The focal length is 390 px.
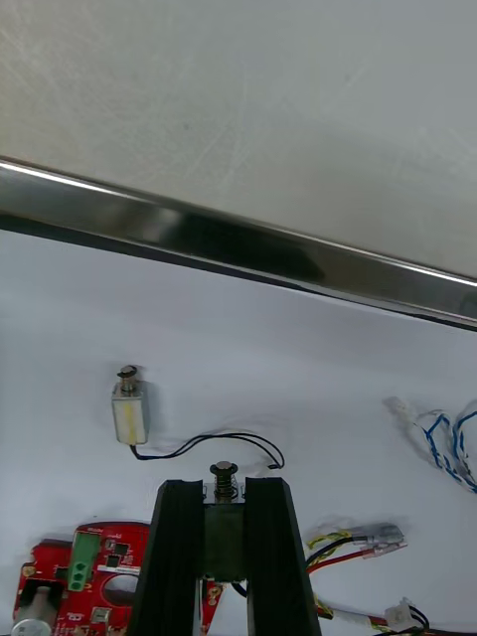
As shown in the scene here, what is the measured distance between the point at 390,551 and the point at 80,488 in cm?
14.4

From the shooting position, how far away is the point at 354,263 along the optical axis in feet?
0.329

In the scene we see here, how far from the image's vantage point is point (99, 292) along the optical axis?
0.413ft

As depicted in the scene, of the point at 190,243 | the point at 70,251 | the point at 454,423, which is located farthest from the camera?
the point at 454,423

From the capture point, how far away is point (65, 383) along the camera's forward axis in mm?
139

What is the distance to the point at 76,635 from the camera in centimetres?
17.9

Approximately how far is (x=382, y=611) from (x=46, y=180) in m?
0.260

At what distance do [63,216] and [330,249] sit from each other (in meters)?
0.065

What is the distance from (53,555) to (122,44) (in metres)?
0.196

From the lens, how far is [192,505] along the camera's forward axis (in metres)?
0.093

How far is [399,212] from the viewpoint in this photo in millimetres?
126

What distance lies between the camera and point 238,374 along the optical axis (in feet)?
0.471

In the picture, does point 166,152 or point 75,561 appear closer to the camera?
point 166,152

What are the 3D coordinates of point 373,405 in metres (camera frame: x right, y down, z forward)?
(0.057, 0.039, 0.154)

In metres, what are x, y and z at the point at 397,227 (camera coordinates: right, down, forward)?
(0.055, -0.027, 0.128)

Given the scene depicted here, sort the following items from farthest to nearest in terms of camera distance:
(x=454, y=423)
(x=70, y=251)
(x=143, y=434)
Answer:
(x=454, y=423)
(x=143, y=434)
(x=70, y=251)

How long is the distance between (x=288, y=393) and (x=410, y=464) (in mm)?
69

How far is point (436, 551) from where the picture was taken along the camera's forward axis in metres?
0.192

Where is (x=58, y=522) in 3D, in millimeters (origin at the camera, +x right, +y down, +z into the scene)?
(-74, 92, 166)

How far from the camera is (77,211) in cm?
9.1

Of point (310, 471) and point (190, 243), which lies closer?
point (190, 243)

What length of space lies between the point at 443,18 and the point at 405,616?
0.889 ft

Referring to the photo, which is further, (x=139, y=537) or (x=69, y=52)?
(x=139, y=537)
